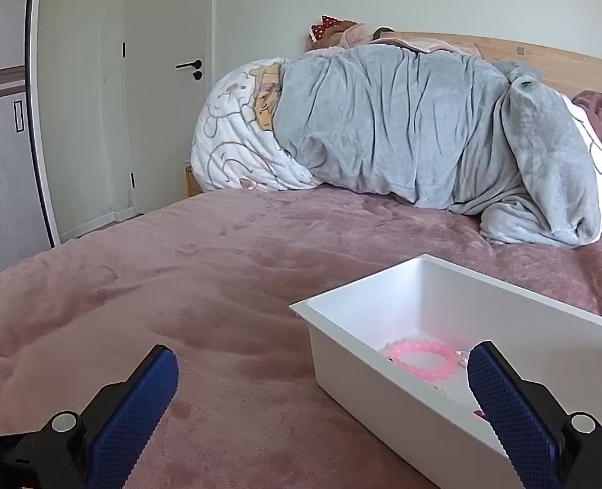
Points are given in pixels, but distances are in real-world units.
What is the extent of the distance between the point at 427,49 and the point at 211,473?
1.034m

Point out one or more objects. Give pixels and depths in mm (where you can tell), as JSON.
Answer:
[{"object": "pink bracelet", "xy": [423, 358]}, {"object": "shut door", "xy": [168, 63], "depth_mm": 1897}, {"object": "box", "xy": [375, 405], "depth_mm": 263}]

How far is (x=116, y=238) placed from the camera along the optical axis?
60.6 cm

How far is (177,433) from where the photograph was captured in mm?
278

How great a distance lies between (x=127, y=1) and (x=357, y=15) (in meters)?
1.731

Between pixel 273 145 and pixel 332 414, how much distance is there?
713 mm

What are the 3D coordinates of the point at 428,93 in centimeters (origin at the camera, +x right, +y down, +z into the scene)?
(30.8, -36.9, 79.0)

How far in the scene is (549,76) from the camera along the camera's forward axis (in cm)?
98.6

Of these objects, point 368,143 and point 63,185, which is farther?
point 63,185

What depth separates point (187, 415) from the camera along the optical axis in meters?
0.300

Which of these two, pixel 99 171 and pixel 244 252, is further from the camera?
pixel 99 171

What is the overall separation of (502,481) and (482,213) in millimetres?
699

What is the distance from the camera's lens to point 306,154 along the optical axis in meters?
0.895

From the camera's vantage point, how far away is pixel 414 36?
1.200 m

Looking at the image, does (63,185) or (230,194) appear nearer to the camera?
(230,194)

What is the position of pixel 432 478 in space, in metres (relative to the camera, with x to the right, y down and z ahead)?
(0.098, 0.179, 0.222)

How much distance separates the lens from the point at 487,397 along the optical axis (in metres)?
0.092

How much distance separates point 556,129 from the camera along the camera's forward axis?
560 mm
